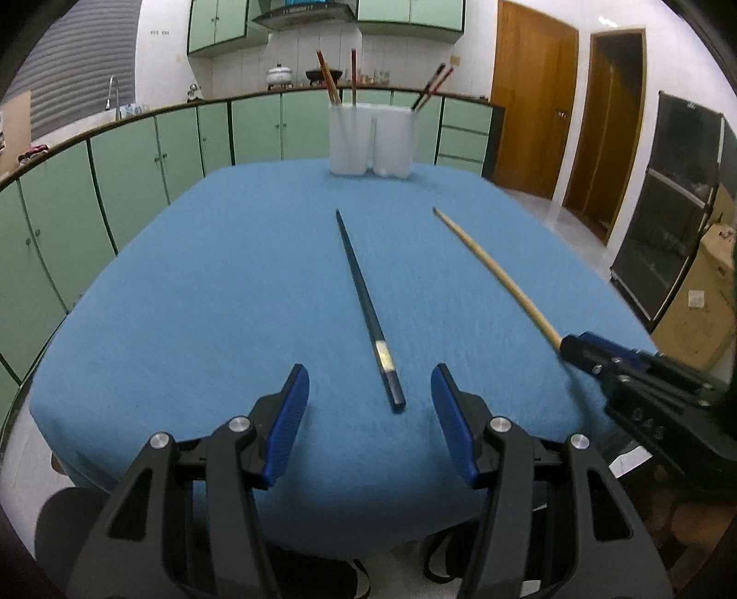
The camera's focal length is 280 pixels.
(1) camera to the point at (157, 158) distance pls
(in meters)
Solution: 1.135 m
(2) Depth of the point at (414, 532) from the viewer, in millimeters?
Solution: 86 mm
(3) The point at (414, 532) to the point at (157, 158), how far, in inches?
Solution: 74.1 in
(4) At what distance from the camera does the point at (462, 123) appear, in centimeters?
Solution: 169.1 cm
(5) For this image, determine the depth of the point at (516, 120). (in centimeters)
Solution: 200.0 cm
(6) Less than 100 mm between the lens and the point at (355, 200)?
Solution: no
